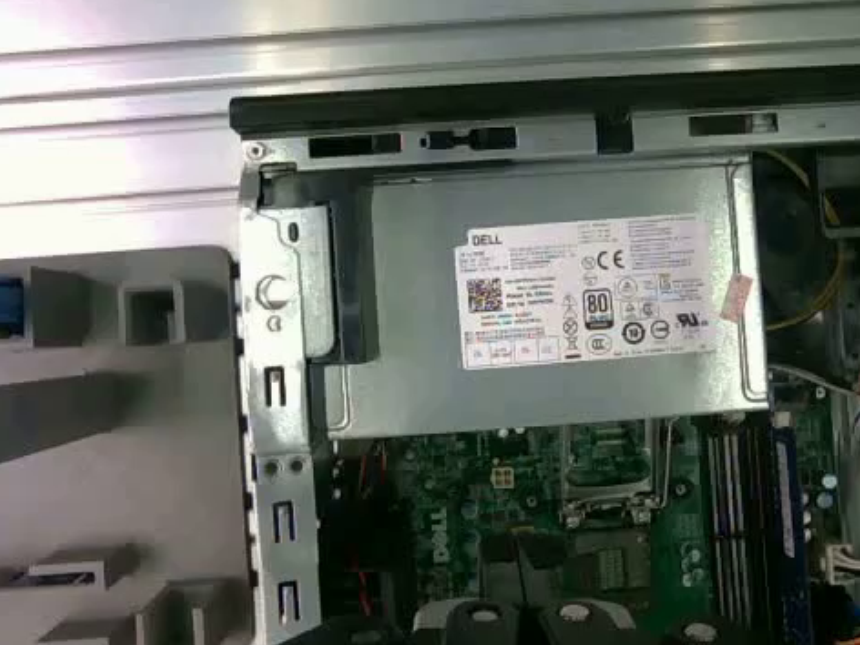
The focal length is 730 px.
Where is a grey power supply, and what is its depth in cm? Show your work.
Location: (558, 301)
Endpoints: (523, 171), (541, 425)
Size in pixels = √((541 − 523)² + (425 − 171)²) = 255 px
Actual size ≈ 7.7 cm
Depth = focal length × actual size / size in pixels = 730 × 7.7 / 255 = 22.0 cm
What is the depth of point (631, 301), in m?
0.22
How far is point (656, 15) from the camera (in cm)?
38.3
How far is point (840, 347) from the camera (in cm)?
36.3
